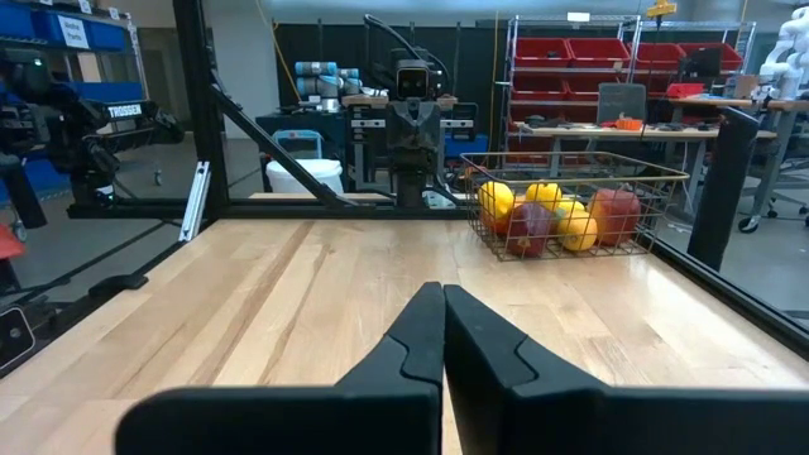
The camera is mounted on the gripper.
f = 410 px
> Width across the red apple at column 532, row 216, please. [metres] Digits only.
0.055
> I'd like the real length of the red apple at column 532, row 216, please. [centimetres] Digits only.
8.1
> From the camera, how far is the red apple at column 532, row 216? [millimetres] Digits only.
603
